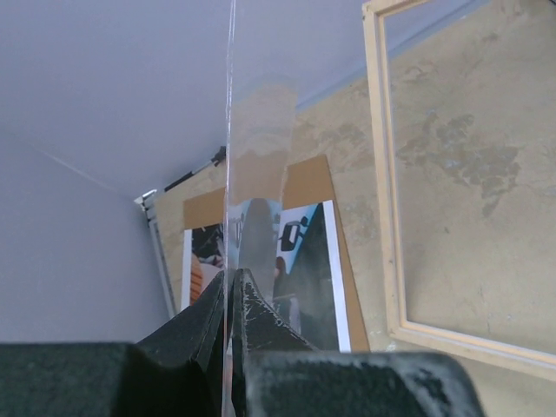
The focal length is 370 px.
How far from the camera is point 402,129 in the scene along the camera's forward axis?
0.65 m

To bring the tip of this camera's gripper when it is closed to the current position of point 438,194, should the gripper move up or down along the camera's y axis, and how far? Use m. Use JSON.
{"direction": "up", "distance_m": 0.048}

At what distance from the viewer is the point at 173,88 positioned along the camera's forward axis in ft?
2.07

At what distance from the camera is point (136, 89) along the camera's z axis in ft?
2.00

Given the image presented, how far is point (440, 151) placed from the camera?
608 mm

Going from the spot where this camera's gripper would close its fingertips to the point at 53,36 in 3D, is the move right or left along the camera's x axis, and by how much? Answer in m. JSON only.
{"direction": "left", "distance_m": 0.293}

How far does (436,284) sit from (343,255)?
139 millimetres

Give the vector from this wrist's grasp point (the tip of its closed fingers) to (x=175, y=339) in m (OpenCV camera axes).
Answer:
(-0.004, 0.001, -0.071)

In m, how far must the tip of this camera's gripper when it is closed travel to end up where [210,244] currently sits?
0.57

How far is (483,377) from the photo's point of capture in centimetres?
48.3

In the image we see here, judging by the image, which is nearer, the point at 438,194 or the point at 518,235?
the point at 518,235

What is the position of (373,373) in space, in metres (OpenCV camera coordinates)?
(0.008, 0.014, 0.032)

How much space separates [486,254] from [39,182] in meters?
0.70

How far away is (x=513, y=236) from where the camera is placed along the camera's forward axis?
0.53 m

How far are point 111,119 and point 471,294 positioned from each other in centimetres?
63.0

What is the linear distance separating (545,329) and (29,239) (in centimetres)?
70.9

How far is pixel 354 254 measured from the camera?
0.60 metres

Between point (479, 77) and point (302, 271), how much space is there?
1.402 ft

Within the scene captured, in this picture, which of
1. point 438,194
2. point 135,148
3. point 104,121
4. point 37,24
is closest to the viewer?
point 37,24

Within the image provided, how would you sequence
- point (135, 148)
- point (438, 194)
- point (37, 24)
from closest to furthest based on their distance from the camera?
point (37, 24) < point (438, 194) < point (135, 148)

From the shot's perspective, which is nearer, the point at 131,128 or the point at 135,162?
the point at 131,128

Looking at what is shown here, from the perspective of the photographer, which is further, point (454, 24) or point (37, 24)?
point (454, 24)

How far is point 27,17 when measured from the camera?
466 millimetres

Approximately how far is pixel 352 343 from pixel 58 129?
0.59 meters

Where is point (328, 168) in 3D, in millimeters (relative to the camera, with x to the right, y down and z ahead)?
(89, -70, 670)

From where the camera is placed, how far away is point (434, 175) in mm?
598

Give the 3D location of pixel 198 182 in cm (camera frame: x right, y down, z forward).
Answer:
(-16.8, -5.6, 77.8)
